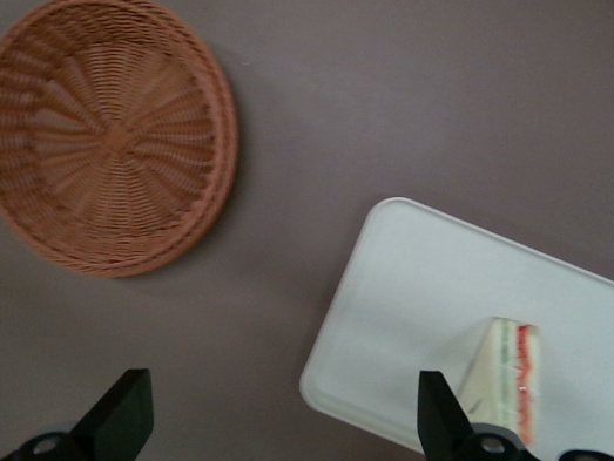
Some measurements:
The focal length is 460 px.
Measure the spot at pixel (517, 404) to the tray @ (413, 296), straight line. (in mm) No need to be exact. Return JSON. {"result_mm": 155}
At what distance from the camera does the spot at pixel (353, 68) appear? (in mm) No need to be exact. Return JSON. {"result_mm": 490}
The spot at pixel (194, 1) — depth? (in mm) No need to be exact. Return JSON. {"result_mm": 503}
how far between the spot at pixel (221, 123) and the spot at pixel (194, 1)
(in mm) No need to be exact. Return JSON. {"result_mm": 157}
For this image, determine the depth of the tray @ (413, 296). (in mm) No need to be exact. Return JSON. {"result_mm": 508}
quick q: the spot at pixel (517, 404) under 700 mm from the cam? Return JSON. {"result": true}
